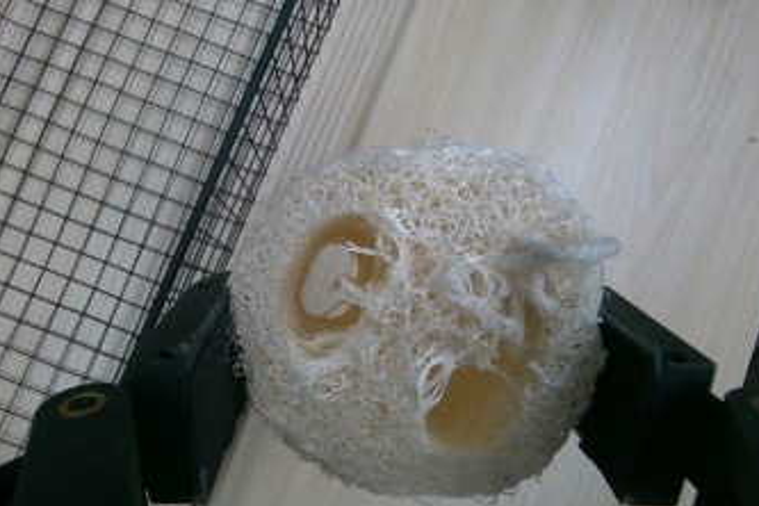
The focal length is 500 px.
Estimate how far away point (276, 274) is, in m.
0.08
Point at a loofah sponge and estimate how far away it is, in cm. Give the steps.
Position in the image: (422, 374)
Edge pixels: (233, 295), (598, 340)
Size in the image = sqrt((598 - 233)^2 + (340 - 295)^2) = 368 px
Physical size: about 5.9 cm
Depth = focal length * physical size / size in the image = 500 * 5.9 / 368 = 8.0 cm
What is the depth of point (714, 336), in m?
0.24
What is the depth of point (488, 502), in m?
0.23
